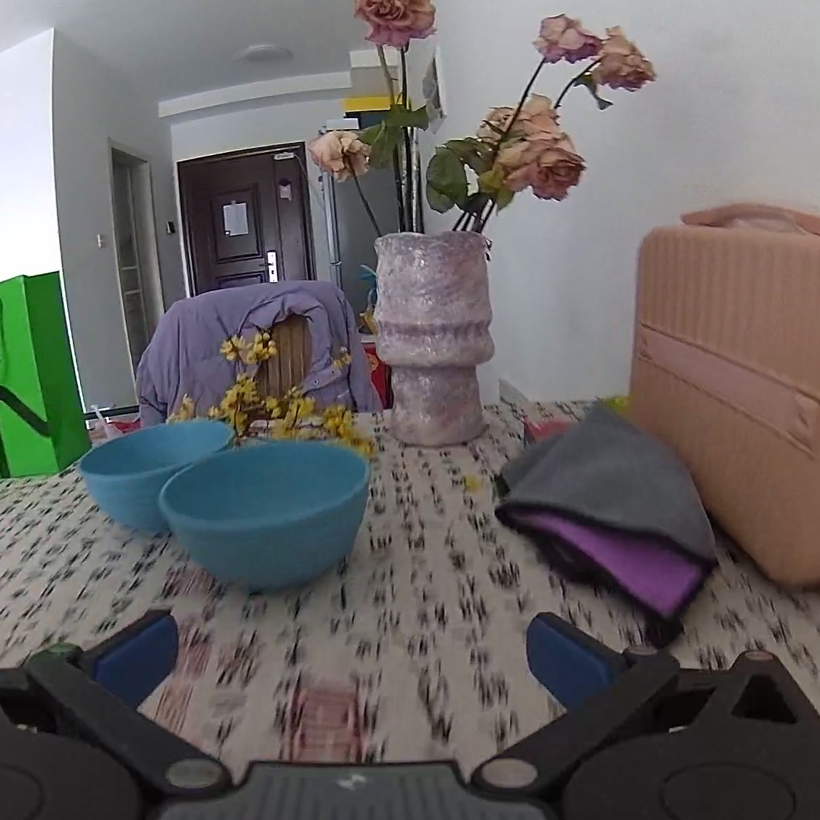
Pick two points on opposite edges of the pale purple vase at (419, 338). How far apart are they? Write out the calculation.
Actual span ≈ 12.9 cm
Edges: (377, 342), (489, 334)
Span in pixels = √((489 − 377)² + (342 − 334)²) = 112 px
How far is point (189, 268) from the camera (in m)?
4.701
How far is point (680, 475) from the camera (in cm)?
35.2
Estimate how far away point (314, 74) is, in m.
3.602
